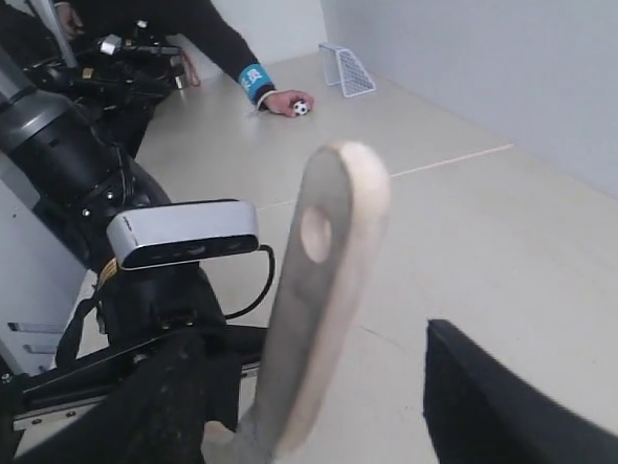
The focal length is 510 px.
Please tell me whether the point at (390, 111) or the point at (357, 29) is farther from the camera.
the point at (357, 29)

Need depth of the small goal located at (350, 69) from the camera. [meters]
1.39 meters

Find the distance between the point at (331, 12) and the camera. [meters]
1.79 meters

